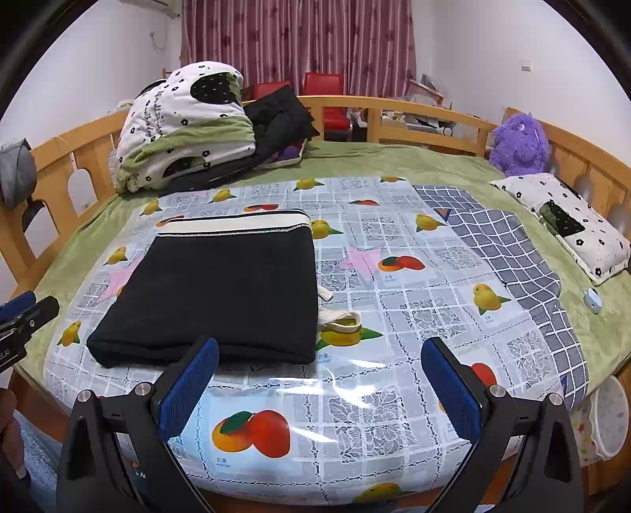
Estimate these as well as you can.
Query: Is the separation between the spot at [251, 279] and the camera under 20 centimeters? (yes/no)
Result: No
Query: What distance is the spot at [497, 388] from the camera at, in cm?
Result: 6
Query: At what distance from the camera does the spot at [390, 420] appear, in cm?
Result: 21
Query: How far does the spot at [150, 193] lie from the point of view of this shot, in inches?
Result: 29
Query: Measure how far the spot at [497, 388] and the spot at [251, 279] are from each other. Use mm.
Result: 283
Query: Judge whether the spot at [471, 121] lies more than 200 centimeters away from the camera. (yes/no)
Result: No
